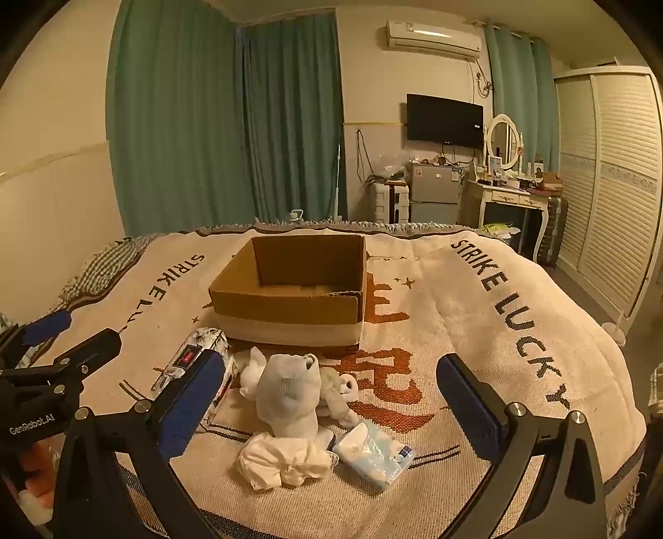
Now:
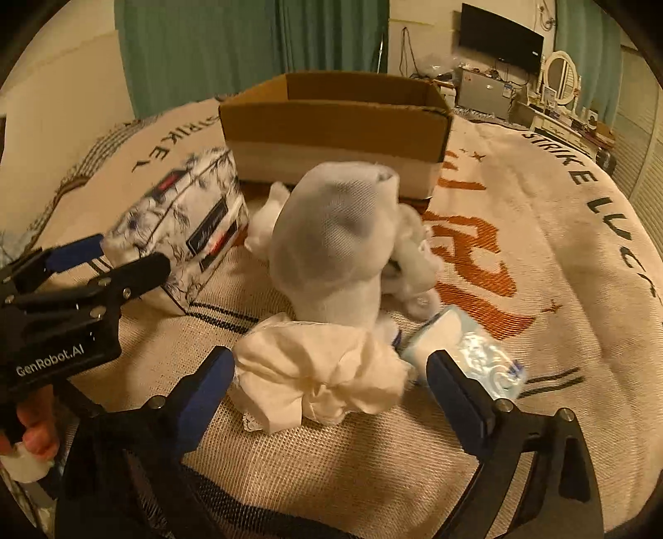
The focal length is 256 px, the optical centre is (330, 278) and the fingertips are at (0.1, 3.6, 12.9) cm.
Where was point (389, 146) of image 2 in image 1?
[324, 320]
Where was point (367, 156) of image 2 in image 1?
[310, 327]
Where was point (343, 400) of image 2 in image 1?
[301, 472]
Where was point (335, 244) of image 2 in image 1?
[287, 404]
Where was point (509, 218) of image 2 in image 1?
[424, 341]
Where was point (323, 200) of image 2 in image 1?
[278, 385]
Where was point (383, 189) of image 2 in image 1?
[308, 374]
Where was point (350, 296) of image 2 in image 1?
[297, 425]
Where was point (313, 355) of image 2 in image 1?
[283, 452]
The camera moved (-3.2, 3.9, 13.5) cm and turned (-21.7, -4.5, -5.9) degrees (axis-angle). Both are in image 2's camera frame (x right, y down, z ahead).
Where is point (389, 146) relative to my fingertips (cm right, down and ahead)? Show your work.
In image 1: (324, 320)
Lens distortion: too large to triangulate
Depth by eye ≈ 19.1 cm
Right of the camera ≈ 4.9 cm
Down from the camera ≈ -11.1 cm
From the fingertips = (right, down, depth) − fingertips = (4.9, -11.1, 19.1) − (0.1, 3.6, 12.9) = (4.8, -14.7, 6.2) cm
Between the fingers? no
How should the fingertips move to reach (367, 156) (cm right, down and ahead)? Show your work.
In image 1: (310, 327)
Lens distortion: too large to triangulate
Depth by eye ≈ 20.2 cm
Right of the camera ≈ 3.1 cm
Down from the camera ≈ -10.6 cm
From the fingertips = (right, down, depth) − fingertips = (3.1, -10.6, 20.2) − (0.1, 3.6, 12.9) = (3.0, -14.2, 7.3) cm
Between the fingers? no
